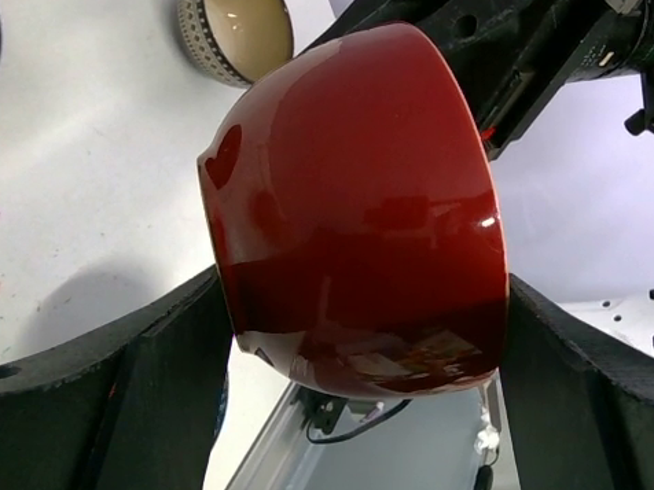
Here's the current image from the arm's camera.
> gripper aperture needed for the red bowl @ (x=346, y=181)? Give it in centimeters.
6.8 centimeters
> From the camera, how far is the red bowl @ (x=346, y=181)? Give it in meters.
0.119 meters
